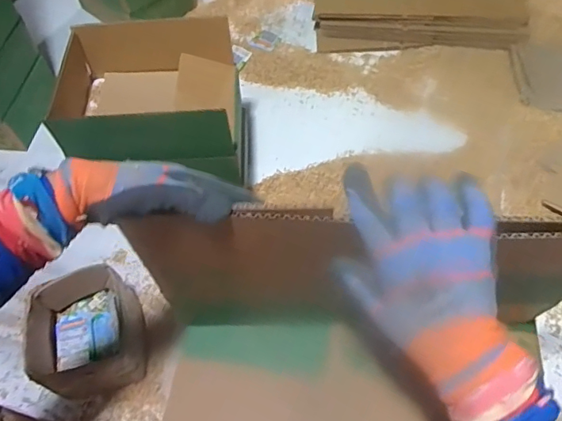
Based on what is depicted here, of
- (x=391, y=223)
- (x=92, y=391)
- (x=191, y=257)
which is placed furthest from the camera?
(x=92, y=391)

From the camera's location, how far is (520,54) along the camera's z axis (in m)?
0.955

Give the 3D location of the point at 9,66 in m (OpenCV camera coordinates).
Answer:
(-0.532, -0.282, 0.889)

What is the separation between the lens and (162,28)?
27.90 inches

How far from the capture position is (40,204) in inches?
13.10

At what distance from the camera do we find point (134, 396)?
2.229 ft

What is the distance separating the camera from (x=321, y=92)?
986 mm

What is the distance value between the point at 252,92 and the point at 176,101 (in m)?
0.309

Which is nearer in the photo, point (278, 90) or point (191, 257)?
point (191, 257)

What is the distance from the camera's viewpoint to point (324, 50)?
1.067 meters

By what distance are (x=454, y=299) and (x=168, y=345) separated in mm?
508

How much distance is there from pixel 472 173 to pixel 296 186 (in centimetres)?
29.9

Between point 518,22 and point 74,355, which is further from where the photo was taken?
point 518,22

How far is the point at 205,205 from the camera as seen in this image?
0.355m

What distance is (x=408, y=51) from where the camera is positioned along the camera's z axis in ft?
3.379

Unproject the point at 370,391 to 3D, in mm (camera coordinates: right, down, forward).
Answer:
(121, 246, 634)

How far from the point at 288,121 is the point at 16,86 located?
551 mm

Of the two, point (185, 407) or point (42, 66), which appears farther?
point (42, 66)

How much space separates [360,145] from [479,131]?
8.47 inches

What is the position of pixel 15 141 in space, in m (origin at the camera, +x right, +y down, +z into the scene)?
(-0.547, -0.143, 0.934)

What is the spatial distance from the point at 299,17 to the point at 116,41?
1.808 feet

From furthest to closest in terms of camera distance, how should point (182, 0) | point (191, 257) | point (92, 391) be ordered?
point (182, 0) > point (92, 391) > point (191, 257)

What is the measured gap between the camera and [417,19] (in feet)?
3.374
